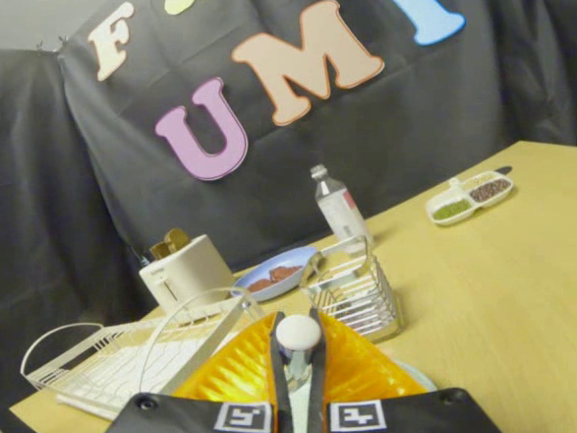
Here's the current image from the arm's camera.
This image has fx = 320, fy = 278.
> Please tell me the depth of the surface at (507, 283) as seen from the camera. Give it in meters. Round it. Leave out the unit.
0.26
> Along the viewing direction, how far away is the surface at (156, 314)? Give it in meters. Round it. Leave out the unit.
0.79
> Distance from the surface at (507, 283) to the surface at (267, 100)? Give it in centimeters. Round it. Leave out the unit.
82
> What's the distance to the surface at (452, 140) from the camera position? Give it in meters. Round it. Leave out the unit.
0.73
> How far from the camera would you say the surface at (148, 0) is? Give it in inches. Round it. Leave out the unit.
34
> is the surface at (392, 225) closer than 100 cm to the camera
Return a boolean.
True
